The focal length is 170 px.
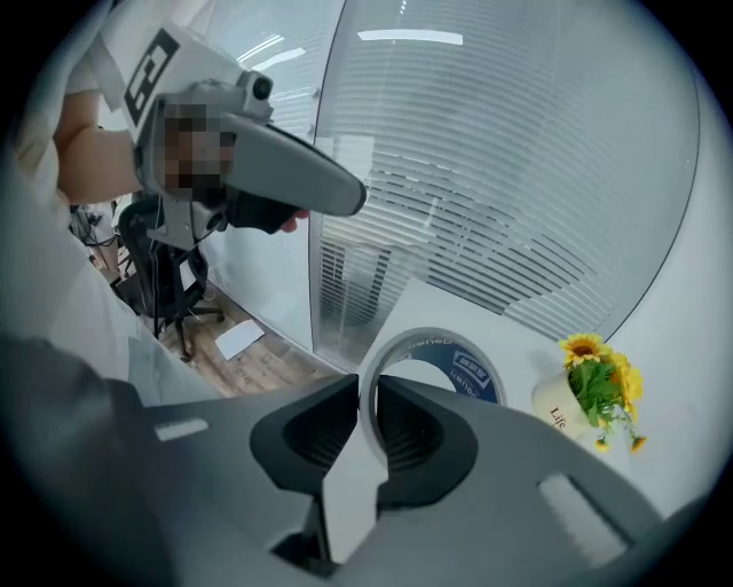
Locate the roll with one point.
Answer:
[464,370]

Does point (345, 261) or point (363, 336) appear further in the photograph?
point (363, 336)

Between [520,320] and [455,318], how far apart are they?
23.9 centimetres

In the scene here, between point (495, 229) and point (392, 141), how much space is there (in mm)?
318

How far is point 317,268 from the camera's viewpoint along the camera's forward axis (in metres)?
0.677

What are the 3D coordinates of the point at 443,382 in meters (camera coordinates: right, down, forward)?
(0.124, 0.147, 0.248)

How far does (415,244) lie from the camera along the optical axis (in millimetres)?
446

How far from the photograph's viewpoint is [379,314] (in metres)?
0.637

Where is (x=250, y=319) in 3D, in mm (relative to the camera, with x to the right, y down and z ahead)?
(-877, 210, 1143)

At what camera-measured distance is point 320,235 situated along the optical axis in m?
0.588

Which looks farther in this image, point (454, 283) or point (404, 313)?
point (454, 283)

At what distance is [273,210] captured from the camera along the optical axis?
4.87 inches

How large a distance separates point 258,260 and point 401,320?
0.827 m

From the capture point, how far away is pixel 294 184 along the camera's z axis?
76 mm

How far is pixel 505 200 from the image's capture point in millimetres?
290

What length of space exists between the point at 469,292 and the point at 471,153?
0.341 metres

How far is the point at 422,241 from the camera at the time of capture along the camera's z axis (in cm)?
43.2

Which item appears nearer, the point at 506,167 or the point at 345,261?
the point at 506,167
